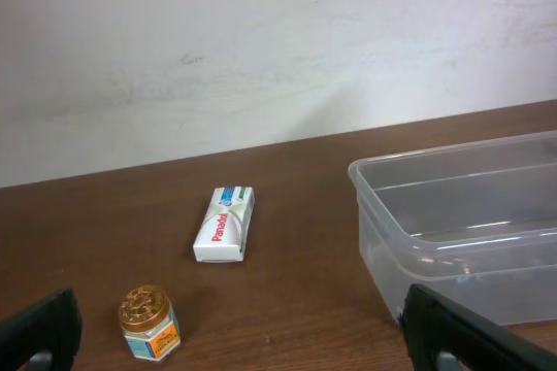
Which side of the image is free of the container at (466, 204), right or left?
left

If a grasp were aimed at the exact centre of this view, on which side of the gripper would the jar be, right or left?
left

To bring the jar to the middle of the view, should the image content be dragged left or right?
right

